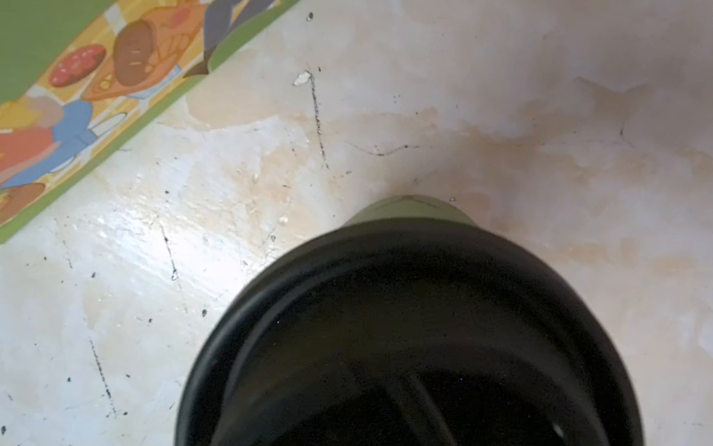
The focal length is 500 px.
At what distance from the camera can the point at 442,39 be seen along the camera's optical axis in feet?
0.593

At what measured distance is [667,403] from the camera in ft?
0.661

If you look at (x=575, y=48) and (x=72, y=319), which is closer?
(x=575, y=48)

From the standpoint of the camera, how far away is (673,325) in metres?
0.194

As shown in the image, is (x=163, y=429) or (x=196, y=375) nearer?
(x=196, y=375)

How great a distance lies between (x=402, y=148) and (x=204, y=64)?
0.077 metres

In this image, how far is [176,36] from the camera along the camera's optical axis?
15.2 centimetres

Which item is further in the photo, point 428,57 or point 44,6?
point 428,57

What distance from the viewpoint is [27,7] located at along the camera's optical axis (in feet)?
0.335

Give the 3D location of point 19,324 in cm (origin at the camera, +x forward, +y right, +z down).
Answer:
(22.8, -14.0, 3.9)

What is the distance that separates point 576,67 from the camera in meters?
0.177

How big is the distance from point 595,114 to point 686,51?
3.9cm

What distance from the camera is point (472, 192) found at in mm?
192

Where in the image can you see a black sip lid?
(407, 362)

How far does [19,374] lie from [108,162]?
0.098 m

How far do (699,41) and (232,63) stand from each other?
6.86 inches

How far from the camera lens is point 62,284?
22.1 cm

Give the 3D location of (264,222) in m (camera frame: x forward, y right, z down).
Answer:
(0.205, -0.036, -0.001)
